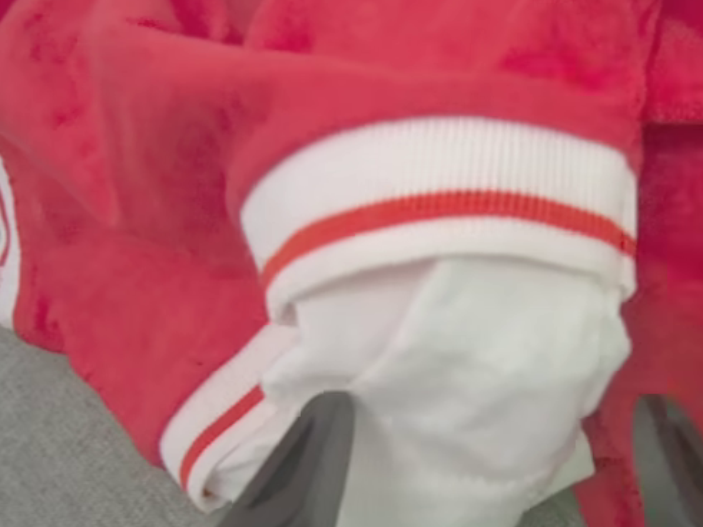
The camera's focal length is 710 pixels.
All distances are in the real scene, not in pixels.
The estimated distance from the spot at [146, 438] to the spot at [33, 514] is 37 millimeters.
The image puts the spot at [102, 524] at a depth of 186 millimeters.
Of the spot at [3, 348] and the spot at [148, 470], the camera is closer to the spot at [148, 470].
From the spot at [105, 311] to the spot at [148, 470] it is 44 millimeters.
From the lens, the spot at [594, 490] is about 142 millimeters away.
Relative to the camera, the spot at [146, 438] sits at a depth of 189 millimeters.
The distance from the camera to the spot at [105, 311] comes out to 204 millimeters.
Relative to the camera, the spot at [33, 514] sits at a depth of 196 millimeters.
